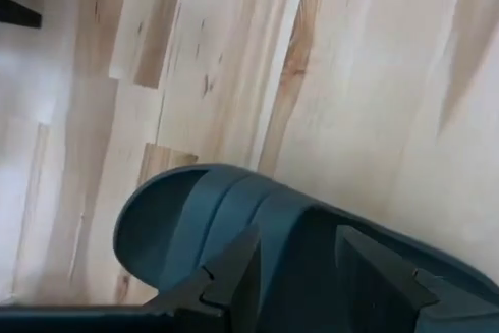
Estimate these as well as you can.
Question: What is the remaining forward travel for the fingers to reach the wide strap near x=282, y=219?
Answer: Approx. 5.4 cm.

Question: How far must I translate sideways so my jaws align with the wide strap near x=282, y=219?
Answer: Something like 0.6 cm to the left.

